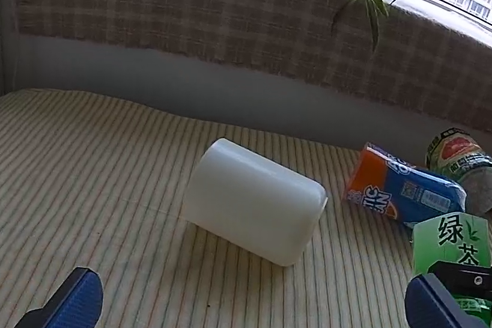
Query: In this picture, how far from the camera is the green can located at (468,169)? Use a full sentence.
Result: The camera sees the green can located at (468,169) at a depth of 37.5 cm.
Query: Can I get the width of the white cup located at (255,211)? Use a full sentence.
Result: Width-wise, the white cup located at (255,211) comes in at 7.0 cm.
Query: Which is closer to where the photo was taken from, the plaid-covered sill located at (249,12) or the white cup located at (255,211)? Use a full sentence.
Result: Of the plaid-covered sill located at (249,12) and the white cup located at (255,211), the lower depth value goes to the white cup.
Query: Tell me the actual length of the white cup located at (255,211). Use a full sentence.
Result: End to end, the white cup located at (255,211) spans about 9.9 cm.
